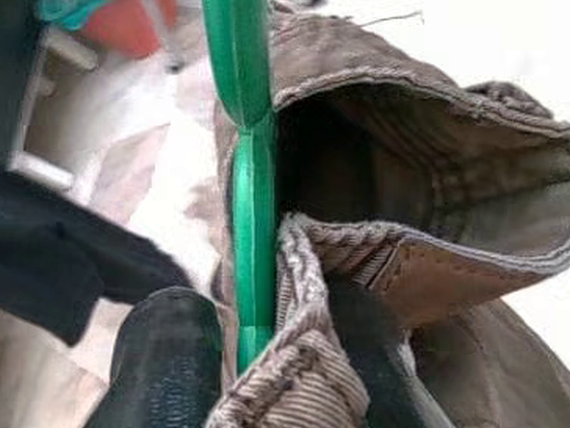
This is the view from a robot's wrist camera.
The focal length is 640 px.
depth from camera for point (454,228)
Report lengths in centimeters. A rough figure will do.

13 centimeters

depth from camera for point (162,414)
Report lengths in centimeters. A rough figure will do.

6 centimeters

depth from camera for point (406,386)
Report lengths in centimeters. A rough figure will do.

7 centimeters

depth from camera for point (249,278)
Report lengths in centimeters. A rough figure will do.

8 centimeters

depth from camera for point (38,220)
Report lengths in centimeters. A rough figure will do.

85 centimeters

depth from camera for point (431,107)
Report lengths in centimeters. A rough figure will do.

11 centimeters

